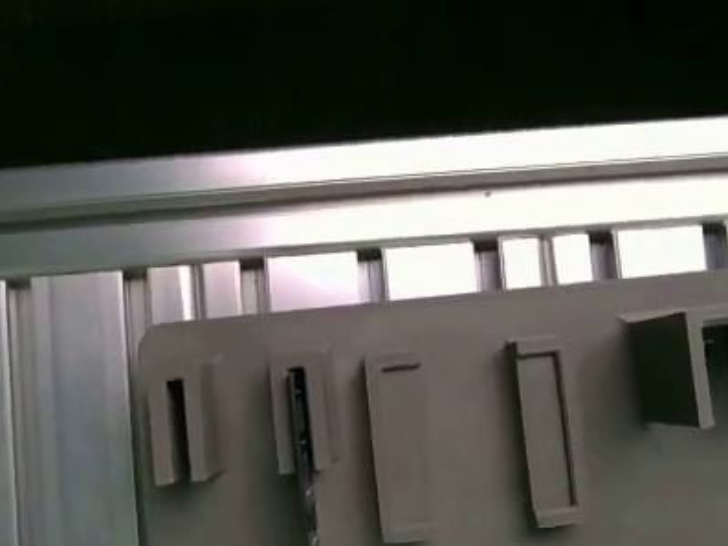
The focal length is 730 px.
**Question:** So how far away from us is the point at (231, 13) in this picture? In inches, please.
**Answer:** ~41.9 inches

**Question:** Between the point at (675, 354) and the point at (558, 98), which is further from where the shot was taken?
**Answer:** the point at (558, 98)

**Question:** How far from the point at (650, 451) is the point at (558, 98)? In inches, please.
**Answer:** ~36.1 inches

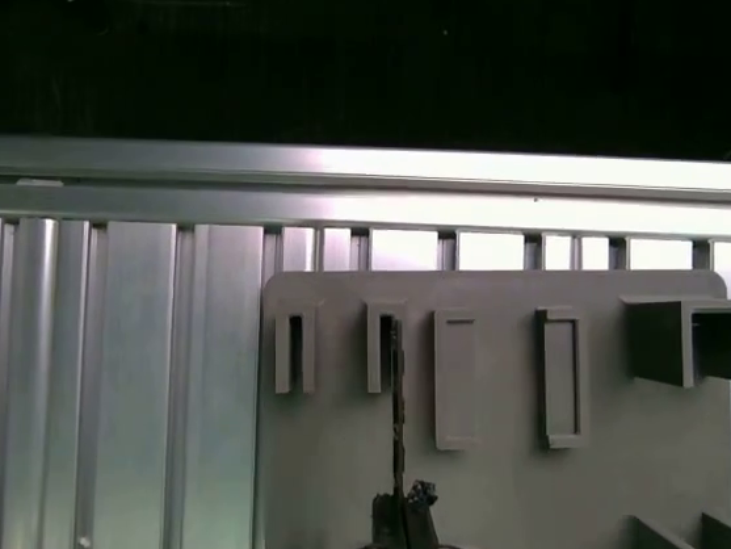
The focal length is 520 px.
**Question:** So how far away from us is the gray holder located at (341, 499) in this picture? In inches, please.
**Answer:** ~8.7 inches

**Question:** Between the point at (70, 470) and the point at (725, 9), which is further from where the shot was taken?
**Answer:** the point at (725, 9)

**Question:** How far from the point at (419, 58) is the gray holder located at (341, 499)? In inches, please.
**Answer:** ~40.2 inches

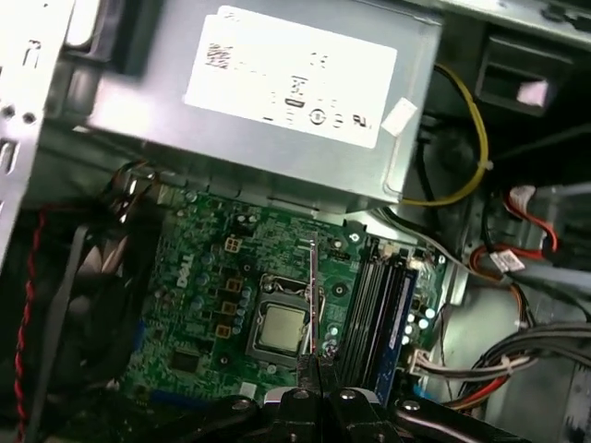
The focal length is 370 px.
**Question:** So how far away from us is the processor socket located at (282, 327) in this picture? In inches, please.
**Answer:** ~11.2 inches

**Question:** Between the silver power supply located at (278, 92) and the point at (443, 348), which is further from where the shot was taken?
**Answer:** the point at (443, 348)

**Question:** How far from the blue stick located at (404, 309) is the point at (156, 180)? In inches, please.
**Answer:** ~7.9 inches

